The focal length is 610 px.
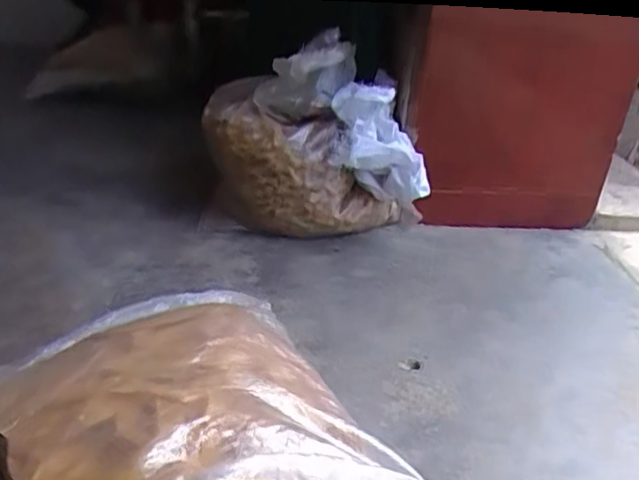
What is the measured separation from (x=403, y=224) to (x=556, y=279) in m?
0.38

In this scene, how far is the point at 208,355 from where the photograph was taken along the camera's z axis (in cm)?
83.3

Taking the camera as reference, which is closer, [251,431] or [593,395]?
[251,431]

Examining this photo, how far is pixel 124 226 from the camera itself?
1.46 m

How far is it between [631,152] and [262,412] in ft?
6.84

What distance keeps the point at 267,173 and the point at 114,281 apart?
40.7 centimetres

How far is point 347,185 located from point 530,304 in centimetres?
47.0

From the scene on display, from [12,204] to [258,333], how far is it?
931 millimetres

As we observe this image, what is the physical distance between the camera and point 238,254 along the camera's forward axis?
137.9 cm

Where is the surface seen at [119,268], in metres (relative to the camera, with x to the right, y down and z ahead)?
(-0.441, 0.063, 1.350)

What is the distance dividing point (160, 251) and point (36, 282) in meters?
0.26

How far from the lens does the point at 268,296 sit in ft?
4.00

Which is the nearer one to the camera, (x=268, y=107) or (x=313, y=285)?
(x=313, y=285)

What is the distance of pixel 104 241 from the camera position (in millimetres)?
1424

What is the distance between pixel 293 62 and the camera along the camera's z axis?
132.1 centimetres

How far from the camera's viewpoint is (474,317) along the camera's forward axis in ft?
3.96

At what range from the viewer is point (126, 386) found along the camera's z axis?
2.601 feet

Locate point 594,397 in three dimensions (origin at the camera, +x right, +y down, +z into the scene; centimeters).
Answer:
(47.2, 27.0, 104.9)

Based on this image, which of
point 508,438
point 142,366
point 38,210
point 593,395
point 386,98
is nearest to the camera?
point 142,366

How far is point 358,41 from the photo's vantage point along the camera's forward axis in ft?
5.20

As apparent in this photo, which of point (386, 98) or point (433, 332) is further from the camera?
point (386, 98)

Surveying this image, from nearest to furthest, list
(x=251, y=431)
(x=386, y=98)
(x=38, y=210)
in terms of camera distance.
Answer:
(x=251, y=431) → (x=386, y=98) → (x=38, y=210)

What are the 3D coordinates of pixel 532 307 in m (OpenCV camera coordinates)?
(0.436, 0.138, 1.252)
